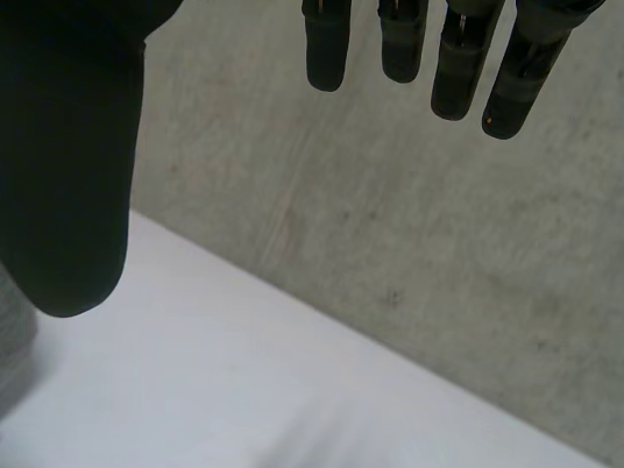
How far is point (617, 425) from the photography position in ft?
1.886

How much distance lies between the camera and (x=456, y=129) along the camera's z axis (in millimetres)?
613

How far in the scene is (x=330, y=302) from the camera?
0.698m

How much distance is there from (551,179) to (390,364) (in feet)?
1.040

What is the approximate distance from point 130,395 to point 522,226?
0.497 m

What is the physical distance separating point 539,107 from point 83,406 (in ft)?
1.931

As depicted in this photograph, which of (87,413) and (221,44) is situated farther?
(221,44)

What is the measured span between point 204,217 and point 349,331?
0.304 metres

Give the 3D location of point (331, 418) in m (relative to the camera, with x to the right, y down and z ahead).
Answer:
(0.019, 0.180, 0.444)

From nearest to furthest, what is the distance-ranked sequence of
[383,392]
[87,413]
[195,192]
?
[87,413], [383,392], [195,192]

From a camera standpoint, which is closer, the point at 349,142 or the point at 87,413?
the point at 87,413

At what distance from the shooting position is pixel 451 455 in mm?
467

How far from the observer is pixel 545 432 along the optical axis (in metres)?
0.604

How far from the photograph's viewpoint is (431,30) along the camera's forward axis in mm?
613

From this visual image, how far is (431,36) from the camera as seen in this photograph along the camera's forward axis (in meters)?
0.613

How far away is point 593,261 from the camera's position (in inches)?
22.40

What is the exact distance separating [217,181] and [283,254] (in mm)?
164

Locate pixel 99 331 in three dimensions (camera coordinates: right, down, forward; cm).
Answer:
(-20.3, 9.3, 43.4)

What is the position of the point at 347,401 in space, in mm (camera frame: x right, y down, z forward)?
(38, 178, 486)

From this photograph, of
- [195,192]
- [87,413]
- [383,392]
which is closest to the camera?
[87,413]

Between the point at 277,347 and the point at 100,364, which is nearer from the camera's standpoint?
the point at 100,364

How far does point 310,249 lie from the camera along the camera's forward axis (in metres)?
0.702

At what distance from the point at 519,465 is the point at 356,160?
1.416 ft
